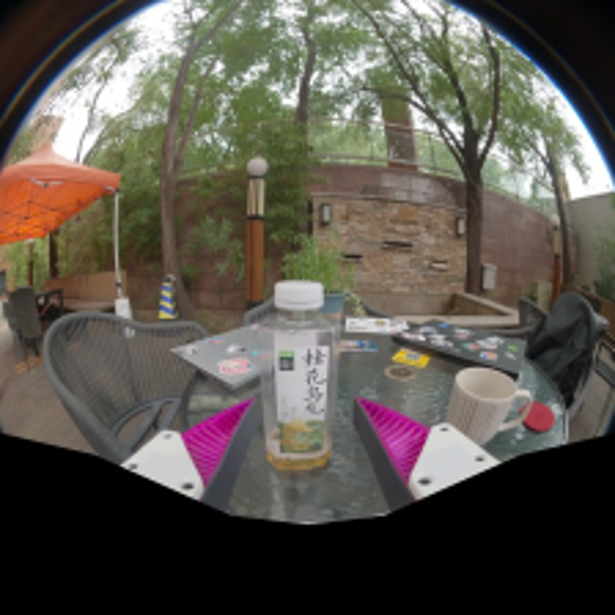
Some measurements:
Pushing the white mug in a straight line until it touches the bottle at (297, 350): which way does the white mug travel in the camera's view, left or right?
left
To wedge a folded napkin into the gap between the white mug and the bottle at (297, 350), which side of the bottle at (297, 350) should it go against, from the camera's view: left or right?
right
